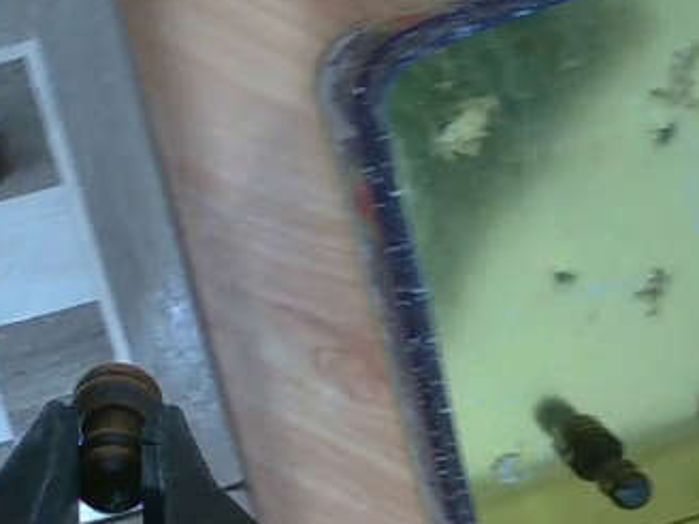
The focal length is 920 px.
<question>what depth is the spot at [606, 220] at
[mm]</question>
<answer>It's roughly 266 mm from the lens.</answer>
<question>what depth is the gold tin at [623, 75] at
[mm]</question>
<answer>It's roughly 255 mm from the lens.</answer>
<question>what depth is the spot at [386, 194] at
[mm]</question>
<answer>It's roughly 198 mm from the lens.</answer>
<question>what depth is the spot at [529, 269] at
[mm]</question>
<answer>It's roughly 265 mm from the lens.</answer>
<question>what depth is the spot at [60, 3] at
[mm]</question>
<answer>It's roughly 196 mm from the lens.</answer>
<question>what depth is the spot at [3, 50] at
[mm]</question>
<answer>It's roughly 195 mm from the lens.</answer>
